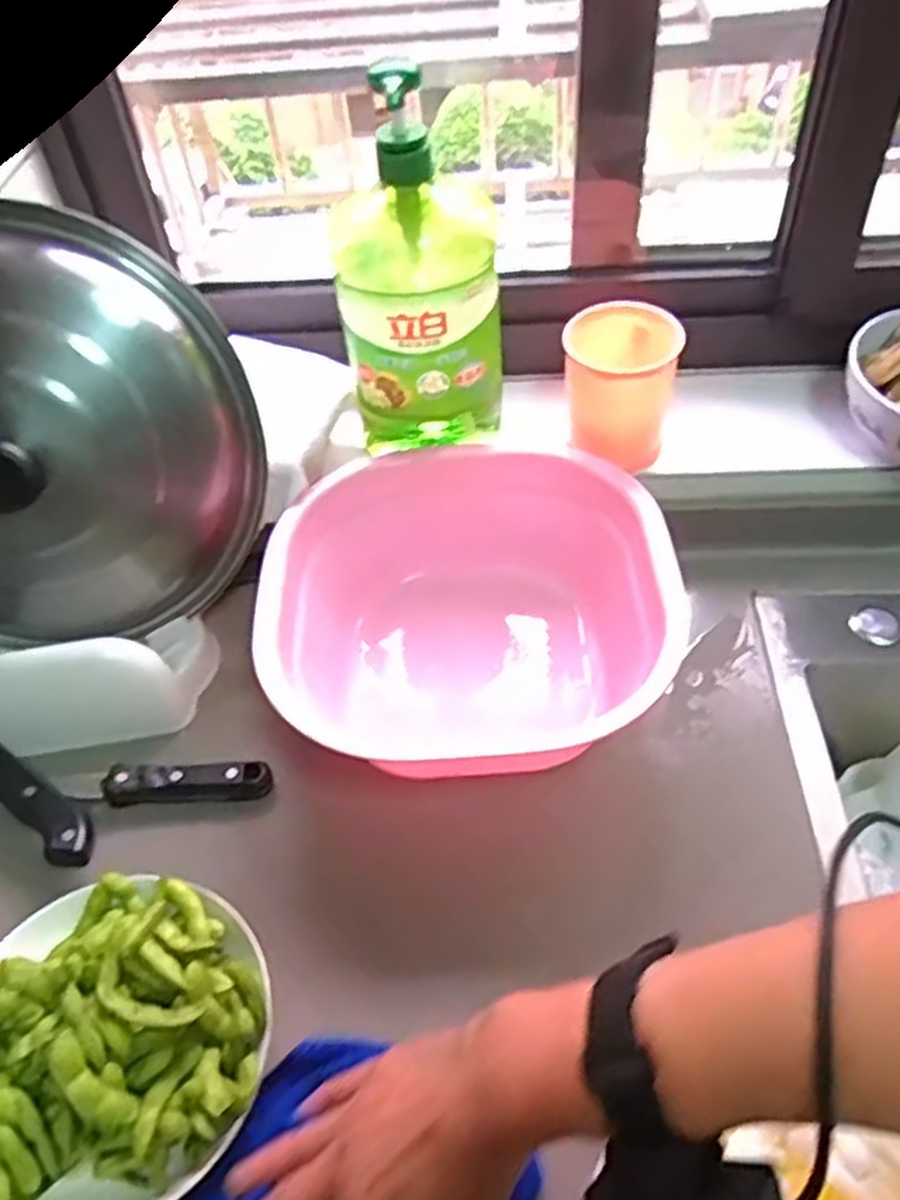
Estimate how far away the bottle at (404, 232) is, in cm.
59.1
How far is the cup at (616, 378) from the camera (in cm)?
65.3
